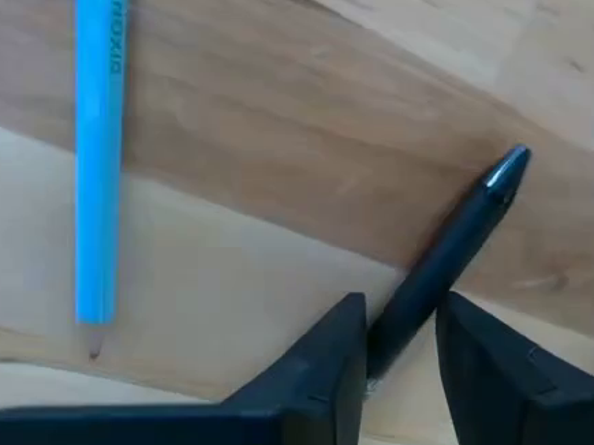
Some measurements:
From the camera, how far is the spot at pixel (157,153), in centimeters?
~10 cm
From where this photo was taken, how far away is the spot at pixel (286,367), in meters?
~0.07 m
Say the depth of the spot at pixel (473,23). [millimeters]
~91 mm
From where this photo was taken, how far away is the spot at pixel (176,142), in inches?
~4 in
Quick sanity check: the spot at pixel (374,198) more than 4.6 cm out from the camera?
yes
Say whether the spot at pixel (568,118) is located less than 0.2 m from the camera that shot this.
yes
